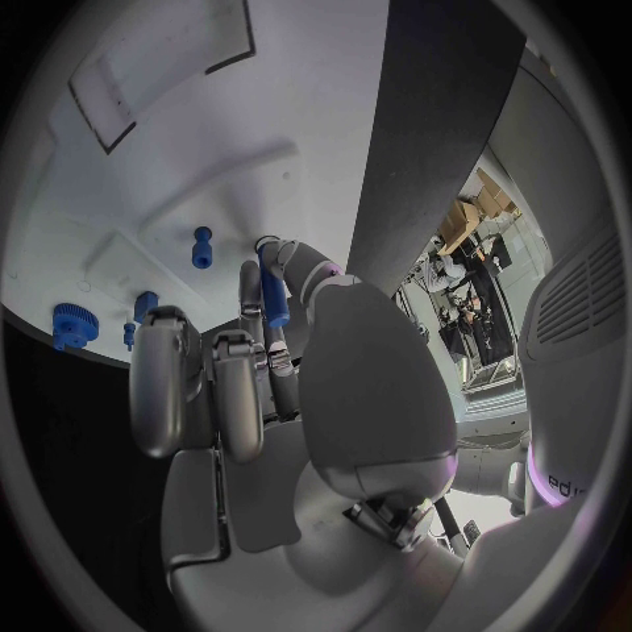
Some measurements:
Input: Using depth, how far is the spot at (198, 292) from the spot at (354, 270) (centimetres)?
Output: My estimate is 19.8 cm.
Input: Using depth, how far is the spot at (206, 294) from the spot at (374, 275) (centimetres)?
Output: My estimate is 24.6 cm.
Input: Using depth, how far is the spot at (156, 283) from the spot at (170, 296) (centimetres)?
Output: My estimate is 2.2 cm.
